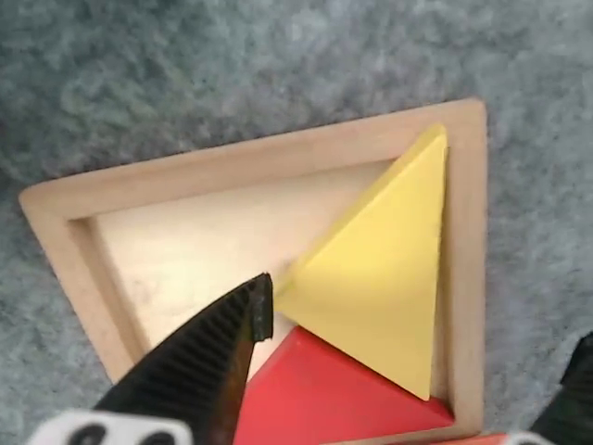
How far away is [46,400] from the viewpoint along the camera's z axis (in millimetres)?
154

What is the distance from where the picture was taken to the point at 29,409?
6.14 inches

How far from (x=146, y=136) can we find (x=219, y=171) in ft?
0.07

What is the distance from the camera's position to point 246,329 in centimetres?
10.4

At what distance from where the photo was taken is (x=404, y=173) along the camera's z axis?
0.11m

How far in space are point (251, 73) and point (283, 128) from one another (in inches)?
0.64

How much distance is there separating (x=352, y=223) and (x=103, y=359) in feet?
0.30

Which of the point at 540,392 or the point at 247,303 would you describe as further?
the point at 540,392

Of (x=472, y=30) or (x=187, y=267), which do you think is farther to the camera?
(x=187, y=267)

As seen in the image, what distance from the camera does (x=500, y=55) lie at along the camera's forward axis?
110 millimetres

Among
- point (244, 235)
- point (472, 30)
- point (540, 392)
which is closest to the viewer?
point (472, 30)

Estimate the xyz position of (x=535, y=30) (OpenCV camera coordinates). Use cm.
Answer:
(6.2, -4.8, 10.8)

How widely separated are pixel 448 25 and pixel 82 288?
0.409ft

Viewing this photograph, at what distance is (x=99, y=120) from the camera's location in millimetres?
113

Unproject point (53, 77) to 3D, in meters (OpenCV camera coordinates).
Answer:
(-0.061, -0.036, 0.108)

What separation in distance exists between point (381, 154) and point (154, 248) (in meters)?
0.07

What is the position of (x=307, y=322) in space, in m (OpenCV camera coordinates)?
(0.005, 0.032, 0.129)

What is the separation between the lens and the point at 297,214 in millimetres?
125

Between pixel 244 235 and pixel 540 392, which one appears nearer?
pixel 244 235

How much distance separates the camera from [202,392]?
8.3cm

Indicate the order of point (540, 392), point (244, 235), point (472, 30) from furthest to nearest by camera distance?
point (540, 392), point (244, 235), point (472, 30)

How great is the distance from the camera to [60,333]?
0.466 ft

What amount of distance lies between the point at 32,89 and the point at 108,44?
2.4 cm
